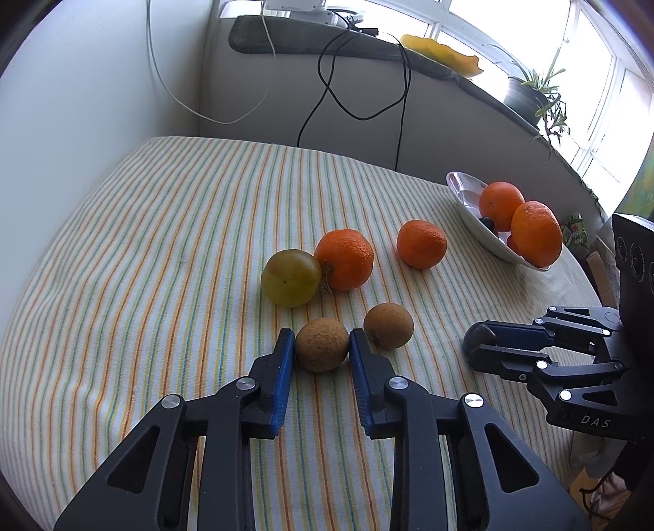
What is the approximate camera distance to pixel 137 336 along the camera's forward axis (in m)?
0.102

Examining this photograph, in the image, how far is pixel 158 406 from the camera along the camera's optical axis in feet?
0.199

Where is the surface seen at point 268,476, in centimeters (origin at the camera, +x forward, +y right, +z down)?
(7.8, -2.3, 8.7)

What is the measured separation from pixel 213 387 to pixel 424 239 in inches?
6.34

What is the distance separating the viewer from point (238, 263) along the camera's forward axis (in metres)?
0.151

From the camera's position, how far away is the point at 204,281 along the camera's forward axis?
137 millimetres

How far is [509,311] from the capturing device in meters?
0.187

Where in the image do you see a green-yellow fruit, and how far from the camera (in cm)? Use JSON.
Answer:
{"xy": [291, 278], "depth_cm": 13.0}

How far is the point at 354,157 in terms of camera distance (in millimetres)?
489

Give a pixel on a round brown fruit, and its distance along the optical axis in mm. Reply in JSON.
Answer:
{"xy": [322, 344], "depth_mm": 109}

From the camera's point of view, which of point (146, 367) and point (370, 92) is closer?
point (146, 367)

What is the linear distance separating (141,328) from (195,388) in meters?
0.045

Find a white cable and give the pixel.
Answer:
(163, 83)

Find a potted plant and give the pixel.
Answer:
[531, 98]

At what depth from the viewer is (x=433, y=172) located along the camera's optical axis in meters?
0.515

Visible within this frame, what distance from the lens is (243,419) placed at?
0.215ft

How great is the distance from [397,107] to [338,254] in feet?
1.405

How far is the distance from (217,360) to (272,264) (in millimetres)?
58

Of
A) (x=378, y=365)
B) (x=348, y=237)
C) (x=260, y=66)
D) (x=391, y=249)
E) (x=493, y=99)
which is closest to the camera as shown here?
(x=378, y=365)

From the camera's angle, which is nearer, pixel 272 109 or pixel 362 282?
pixel 362 282

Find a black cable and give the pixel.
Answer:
[328,88]

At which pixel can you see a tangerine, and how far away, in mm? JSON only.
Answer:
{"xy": [421, 244], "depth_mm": 170}

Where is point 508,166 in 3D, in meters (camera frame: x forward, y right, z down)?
(0.483, 0.489, -0.278)
